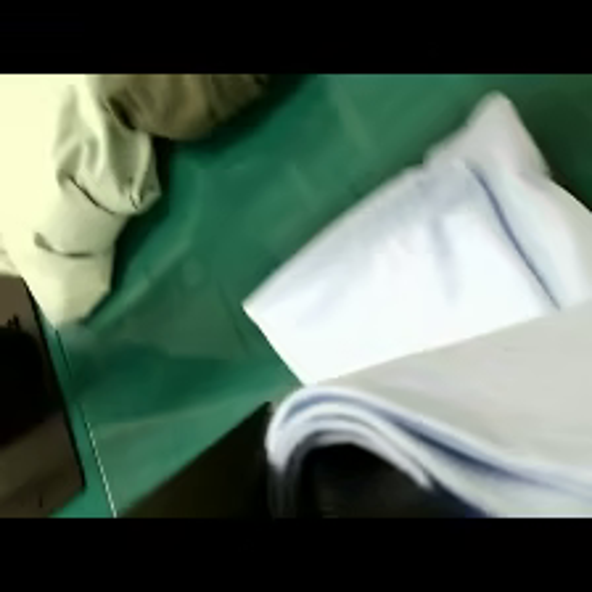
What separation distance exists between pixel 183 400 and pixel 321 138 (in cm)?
22.9

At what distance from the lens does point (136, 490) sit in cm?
51.2

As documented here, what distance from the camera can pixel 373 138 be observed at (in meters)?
0.41

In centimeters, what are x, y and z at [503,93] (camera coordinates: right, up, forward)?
(14.8, 14.1, 36.5)

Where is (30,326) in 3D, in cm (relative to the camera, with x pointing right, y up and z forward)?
(-23.4, 0.3, 62.5)

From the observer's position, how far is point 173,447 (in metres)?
0.49

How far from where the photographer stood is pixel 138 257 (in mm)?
544

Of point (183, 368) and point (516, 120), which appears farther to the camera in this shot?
point (183, 368)

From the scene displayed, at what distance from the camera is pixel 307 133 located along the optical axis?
44.8cm

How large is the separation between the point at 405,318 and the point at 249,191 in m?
0.18

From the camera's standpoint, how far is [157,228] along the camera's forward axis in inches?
21.04

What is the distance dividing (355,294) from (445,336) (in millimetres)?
64

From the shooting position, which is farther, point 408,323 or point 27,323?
point 27,323

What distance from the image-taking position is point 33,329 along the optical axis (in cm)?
62.3

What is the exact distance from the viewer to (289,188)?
452mm

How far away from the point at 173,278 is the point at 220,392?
112 millimetres

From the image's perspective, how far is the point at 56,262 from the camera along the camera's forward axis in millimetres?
529

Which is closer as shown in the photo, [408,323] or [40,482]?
[408,323]

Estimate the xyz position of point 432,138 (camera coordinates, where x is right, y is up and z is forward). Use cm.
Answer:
(11.2, 12.2, 38.9)

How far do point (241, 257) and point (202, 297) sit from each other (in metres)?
0.05

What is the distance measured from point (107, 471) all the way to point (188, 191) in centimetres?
25.6
